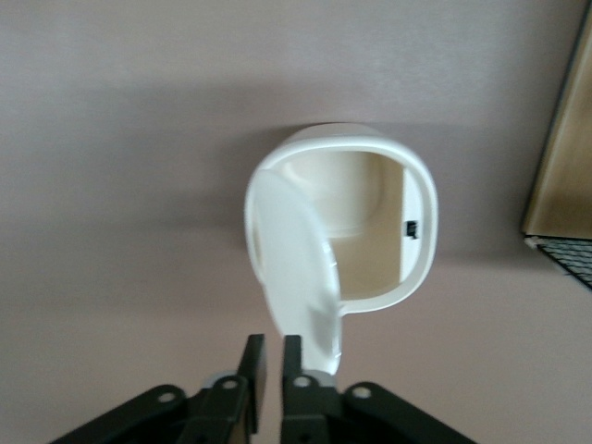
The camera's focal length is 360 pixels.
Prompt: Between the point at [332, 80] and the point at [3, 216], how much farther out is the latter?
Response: Along the viewing axis, the point at [3, 216] lies beyond the point at [332, 80] by 0.077 meters.

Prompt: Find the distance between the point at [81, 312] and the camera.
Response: Along the camera's viewing axis, the point at [81, 312] is 0.459 meters out.

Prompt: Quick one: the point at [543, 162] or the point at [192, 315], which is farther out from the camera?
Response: Given the point at [192, 315] and the point at [543, 162], the farther one from the lens is the point at [192, 315].

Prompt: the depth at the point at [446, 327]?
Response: From the lens, the point at [446, 327] is about 0.428 meters away.

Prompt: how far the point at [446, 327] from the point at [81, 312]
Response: The distance from the point at [446, 327] to the point at [81, 312] is 0.461 meters.

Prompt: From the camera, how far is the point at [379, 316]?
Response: The z-distance from the camera to the point at [379, 316] is 0.430 meters.

